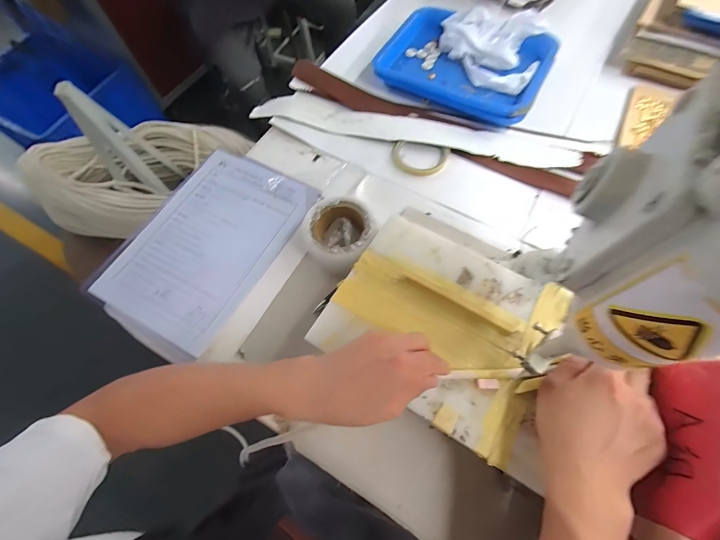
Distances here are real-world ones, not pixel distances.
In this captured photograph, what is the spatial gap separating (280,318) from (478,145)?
16.44 inches

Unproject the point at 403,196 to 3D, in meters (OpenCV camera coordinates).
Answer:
(0.068, -0.114, 0.502)

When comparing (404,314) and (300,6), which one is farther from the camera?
(300,6)

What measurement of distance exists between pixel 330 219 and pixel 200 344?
24.1 centimetres

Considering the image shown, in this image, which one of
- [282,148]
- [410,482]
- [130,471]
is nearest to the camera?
[410,482]

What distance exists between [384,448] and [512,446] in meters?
0.13

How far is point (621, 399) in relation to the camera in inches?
10.36

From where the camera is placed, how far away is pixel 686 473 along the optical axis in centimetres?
24.9

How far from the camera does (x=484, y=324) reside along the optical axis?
35.9 cm

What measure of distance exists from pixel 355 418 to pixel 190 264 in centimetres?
34.4

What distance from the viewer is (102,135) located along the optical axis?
74.2cm

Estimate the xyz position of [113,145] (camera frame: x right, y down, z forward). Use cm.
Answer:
(-60.4, -30.6, 79.0)

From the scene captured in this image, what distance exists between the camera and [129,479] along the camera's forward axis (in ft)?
2.12

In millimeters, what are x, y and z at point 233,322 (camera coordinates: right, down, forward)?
(-166, 70, 423)

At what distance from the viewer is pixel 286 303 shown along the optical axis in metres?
0.44

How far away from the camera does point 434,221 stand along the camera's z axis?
48.5 centimetres

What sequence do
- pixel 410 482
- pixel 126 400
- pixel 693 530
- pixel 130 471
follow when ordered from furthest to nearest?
pixel 130 471 → pixel 410 482 → pixel 126 400 → pixel 693 530

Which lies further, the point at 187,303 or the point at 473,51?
the point at 473,51

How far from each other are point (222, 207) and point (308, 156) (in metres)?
0.17

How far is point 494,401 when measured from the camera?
12.89 inches

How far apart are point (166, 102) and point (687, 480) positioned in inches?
72.09

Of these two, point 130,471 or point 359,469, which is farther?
point 130,471

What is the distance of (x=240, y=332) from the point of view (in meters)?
0.42
